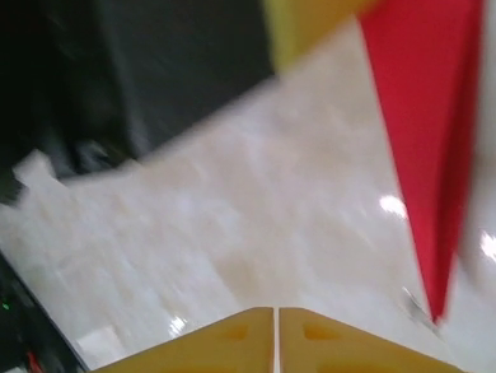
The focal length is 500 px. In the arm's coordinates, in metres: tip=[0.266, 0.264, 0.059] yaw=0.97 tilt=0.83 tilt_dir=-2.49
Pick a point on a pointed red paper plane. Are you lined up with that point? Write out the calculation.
Pointed red paper plane: pixel (427, 49)
Where the gripper would land if lowered straight down: (416, 252)
Offset right in the picture ≈ 0.001 m
Offset up in the picture ≈ 0.050 m
Picture right, in the arm's axes = (cos(yaw), sin(yaw)) = (cos(0.97), sin(0.97)) = (0.565, 0.825)
Picture up, in the arm's axes = (-sin(yaw), cos(yaw)) = (-0.825, 0.565)
Move = offset right × picture right + offset up × picture up = 0.001 × (0.565, 0.825) + 0.050 × (-0.825, 0.565) = (-0.041, 0.029) m
New position = tip + move = (0.266, 0.264) + (-0.041, 0.029) = (0.225, 0.293) m
Distance to move = √((-0.041)² + 0.029²) = 0.050 m
Lined up (within 0.02 m)? 0.050 ≥ 0.02, so no
